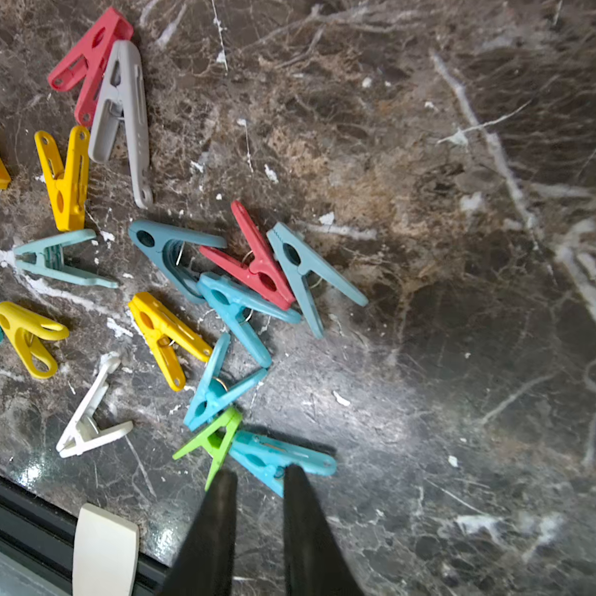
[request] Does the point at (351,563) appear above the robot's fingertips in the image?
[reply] No.
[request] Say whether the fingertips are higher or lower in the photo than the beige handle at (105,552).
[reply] In the photo, the fingertips appear higher than the beige handle at (105,552).
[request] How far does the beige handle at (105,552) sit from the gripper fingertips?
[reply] The distance separating the beige handle at (105,552) from the fingertips is 8.2 in.
